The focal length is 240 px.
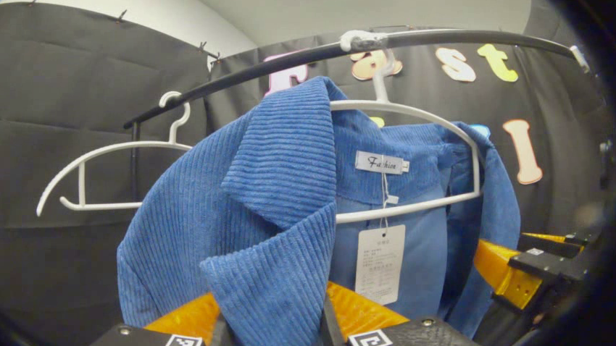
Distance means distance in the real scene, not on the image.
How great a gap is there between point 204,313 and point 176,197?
0.078m

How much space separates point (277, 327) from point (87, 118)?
941 mm

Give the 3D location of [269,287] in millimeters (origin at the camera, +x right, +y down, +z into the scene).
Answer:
(-14, 56, 88)

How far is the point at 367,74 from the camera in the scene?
3.128 feet

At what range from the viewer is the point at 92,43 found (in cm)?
48.6

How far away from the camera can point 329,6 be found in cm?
186.8

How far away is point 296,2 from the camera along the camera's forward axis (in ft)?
5.822

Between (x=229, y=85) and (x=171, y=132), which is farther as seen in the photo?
(x=171, y=132)

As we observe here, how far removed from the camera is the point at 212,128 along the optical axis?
1043 mm

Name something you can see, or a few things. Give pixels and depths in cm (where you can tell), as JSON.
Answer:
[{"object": "white hanger", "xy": [401, 108]}, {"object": "black rail", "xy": [454, 38]}, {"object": "blue corduroy jacket", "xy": [265, 192], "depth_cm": 10.8}]

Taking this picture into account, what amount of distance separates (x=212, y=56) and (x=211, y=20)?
3.027 ft

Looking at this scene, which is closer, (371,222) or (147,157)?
(371,222)

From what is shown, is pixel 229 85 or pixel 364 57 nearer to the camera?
pixel 229 85

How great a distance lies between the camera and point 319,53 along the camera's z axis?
20.8cm

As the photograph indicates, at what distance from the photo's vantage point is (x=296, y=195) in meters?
0.107

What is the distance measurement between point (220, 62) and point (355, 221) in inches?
54.70

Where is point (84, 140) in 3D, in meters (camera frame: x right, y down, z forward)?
(-0.770, -0.125, 0.518)

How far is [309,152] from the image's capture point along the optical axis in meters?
0.115
